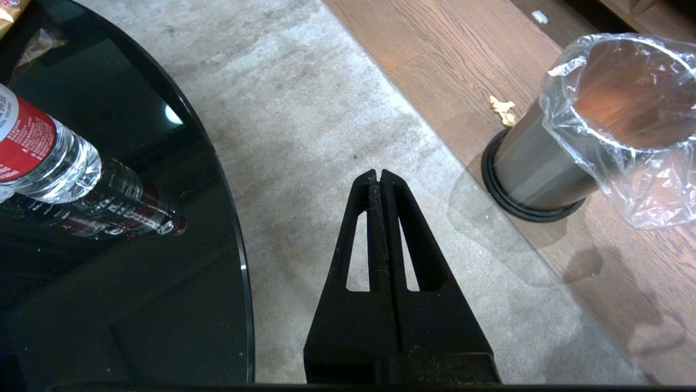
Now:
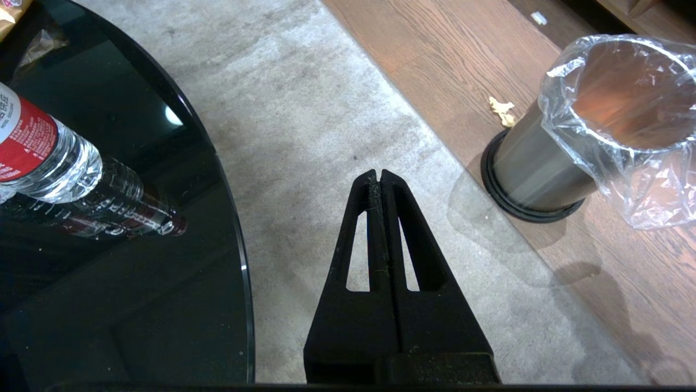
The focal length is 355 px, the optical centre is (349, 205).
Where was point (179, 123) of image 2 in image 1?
[179, 122]
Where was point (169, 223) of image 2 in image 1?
[169, 223]
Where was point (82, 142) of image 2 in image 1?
[81, 142]
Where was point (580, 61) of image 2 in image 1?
[582, 60]
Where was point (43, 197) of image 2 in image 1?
[42, 197]
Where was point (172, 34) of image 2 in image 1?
[172, 32]
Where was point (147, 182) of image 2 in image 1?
[146, 182]
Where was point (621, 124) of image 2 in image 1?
[622, 124]
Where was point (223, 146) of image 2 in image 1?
[222, 146]
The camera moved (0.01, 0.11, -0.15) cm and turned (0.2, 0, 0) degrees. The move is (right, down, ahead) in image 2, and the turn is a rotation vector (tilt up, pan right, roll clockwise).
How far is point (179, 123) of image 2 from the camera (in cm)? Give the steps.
Match in image 1: (179, 122)
Lens distortion: small
Without the rotation = (179, 122) rotated by (-0.2, 0, 0) degrees = (179, 123)
Shift in x = 179 − 179 = 0 px, too small to triangulate
Depth by eye ≈ 33.8 cm
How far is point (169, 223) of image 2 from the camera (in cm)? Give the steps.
Match in image 1: (169, 223)
Lens distortion: small
Without the rotation = (169, 223) rotated by (-0.2, 0, 0) degrees = (169, 224)
Shift in y = 224 − 223 = 1 px, too small to triangulate
Depth by eye ≈ 31.2 cm
